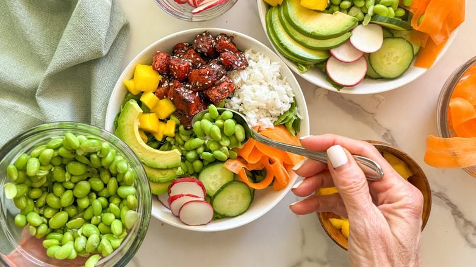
[request] How much is the distance from the pile of edamame at (74, 196) to the bowl of sliced vegetables at (213, 136)? Answer in a sentence.
[reply] A straight line from the pile of edamame at (74, 196) to the bowl of sliced vegetables at (213, 136) would be 137 mm long.
[request] Between the diced mango in wooden bowl at (403, 169) and the pile of edamame at (74, 196), what's closest to the camera? Answer in a sentence.
[reply] When the diced mango in wooden bowl at (403, 169) and the pile of edamame at (74, 196) are compared by distance to the camera, the closer is the pile of edamame.
[request] What is the distance between the diced mango in wooden bowl at (403, 169) and the white ceramic bowl at (243, 44), measured point to point? Answer in a sentence.
[reply] The 3D distance between the diced mango in wooden bowl at (403, 169) and the white ceramic bowl at (243, 44) comes to 211 mm.
